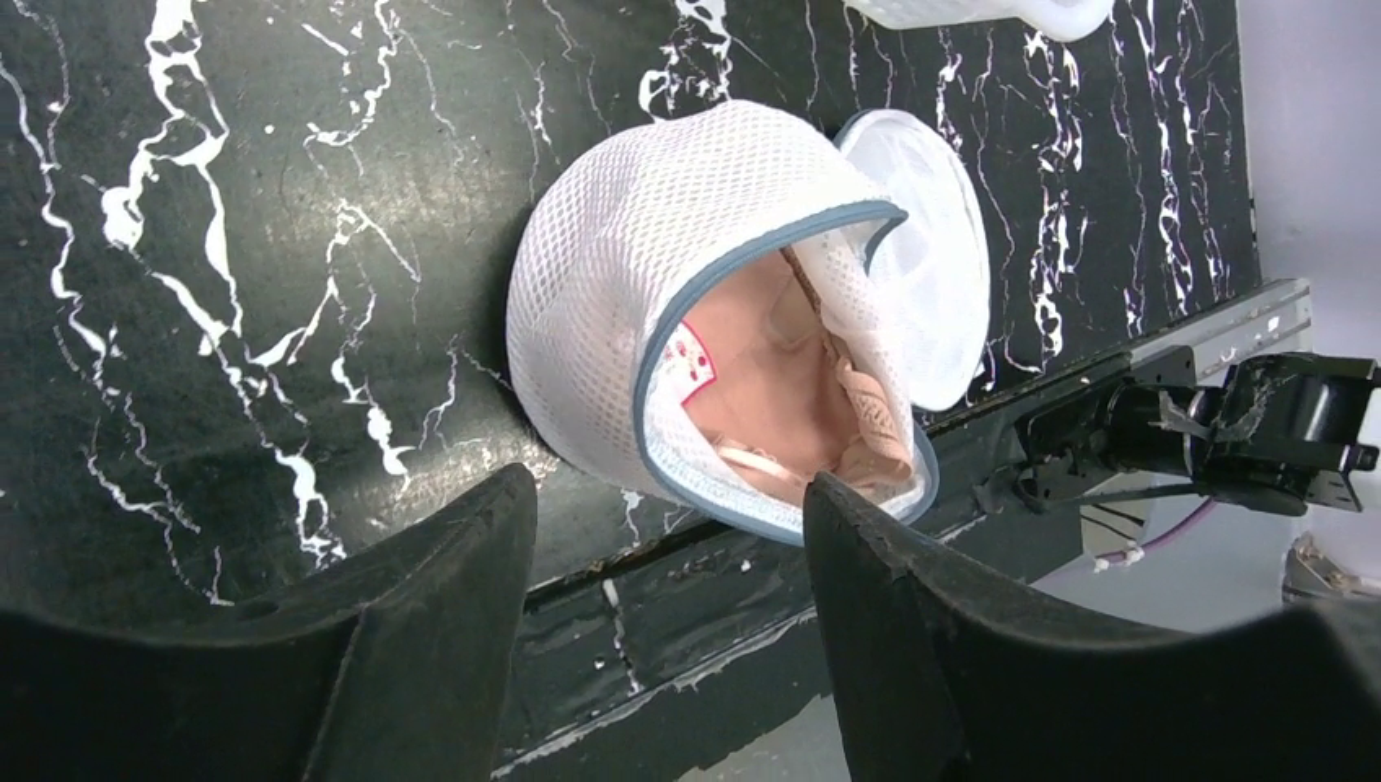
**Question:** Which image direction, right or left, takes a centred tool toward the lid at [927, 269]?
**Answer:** Right

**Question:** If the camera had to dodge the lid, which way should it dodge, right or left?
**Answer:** Left

